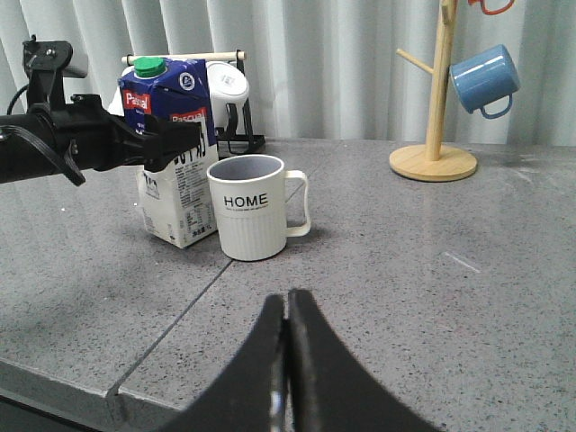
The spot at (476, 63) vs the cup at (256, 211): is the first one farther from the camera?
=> yes
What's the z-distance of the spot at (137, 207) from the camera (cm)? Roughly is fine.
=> 64 centimetres
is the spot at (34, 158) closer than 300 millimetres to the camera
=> no
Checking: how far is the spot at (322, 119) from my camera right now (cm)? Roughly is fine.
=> 88 centimetres
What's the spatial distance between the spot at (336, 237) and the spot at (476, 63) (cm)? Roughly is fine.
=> 30 centimetres
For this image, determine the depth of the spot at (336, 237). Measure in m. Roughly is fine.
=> 0.52 metres
